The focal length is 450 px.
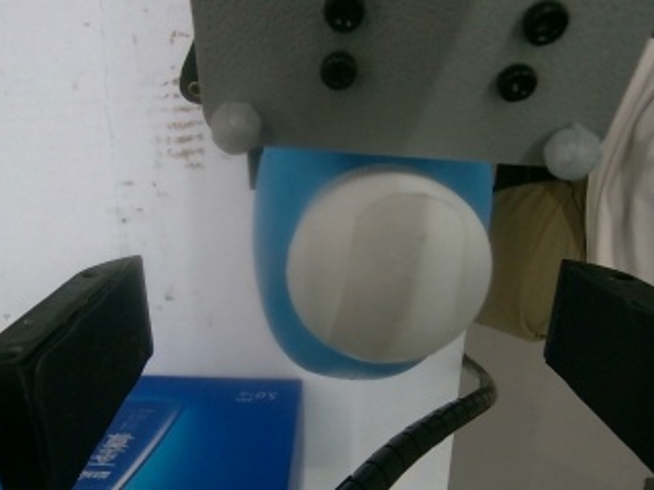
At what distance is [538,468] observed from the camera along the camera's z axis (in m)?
1.187

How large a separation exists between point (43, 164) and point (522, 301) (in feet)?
1.572

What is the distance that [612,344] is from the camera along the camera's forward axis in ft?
0.258

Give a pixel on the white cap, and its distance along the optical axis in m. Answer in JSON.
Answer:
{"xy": [389, 268], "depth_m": 0.076}

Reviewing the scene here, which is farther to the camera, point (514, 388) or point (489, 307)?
point (514, 388)

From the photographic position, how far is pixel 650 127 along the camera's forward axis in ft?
1.350

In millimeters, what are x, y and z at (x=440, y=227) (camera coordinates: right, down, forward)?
(19, -3, 76)

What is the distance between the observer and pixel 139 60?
1.112ft

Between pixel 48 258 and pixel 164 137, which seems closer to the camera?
pixel 164 137

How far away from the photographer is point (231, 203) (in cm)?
36.2

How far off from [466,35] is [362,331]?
50 millimetres

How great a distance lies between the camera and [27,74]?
0.341 metres

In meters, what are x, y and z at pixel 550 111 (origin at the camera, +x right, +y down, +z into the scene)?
(0.033, -0.020, 0.066)

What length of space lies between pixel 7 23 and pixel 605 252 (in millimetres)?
560

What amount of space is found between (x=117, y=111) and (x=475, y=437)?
45.56 inches

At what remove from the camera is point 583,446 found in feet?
3.836

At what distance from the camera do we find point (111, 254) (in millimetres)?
373
